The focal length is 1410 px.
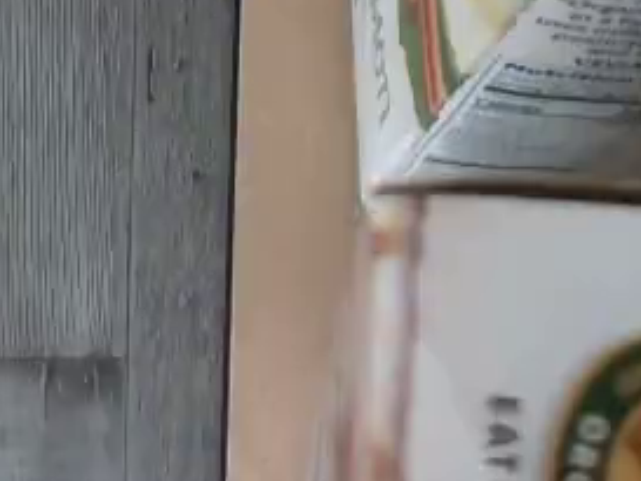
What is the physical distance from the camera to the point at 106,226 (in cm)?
40.6

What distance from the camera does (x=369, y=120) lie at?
0.304m

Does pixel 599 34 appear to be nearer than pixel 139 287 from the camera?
Yes

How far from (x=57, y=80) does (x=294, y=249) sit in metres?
0.120

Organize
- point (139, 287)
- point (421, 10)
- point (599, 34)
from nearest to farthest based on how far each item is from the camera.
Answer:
point (599, 34)
point (421, 10)
point (139, 287)

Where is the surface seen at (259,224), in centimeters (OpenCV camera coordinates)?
(-1.4, -0.4, 33.1)

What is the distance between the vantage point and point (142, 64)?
416 mm

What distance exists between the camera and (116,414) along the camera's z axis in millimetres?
396

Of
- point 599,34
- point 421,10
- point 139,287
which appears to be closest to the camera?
point 599,34

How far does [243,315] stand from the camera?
32.8 centimetres

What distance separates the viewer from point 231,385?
12.80 inches

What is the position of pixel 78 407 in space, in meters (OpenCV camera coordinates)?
(-0.067, 0.046, 0.395)

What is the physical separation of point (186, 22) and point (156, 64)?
0.016m

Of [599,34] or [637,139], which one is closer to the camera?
[599,34]

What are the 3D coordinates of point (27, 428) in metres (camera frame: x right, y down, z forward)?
(-0.081, 0.052, 0.393)

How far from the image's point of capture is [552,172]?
284 mm

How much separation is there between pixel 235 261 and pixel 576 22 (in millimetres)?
151

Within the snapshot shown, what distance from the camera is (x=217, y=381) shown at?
0.400 meters

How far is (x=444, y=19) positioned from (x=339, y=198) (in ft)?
0.351

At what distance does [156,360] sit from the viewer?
0.399m

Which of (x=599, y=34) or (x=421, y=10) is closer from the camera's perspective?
(x=599, y=34)

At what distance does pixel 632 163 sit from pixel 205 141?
16.5 centimetres
